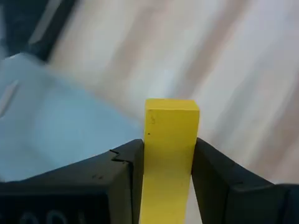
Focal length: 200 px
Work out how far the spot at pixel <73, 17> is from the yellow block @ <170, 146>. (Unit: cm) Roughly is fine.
Looks like 30 cm.
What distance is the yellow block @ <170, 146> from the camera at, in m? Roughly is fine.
About 0.10 m.
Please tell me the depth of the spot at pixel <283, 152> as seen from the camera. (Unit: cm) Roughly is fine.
The depth is 24 cm.
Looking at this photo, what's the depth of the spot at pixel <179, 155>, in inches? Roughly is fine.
Depth: 4 in.
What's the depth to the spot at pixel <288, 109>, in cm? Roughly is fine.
Depth: 24 cm.
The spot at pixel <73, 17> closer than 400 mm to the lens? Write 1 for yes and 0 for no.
1
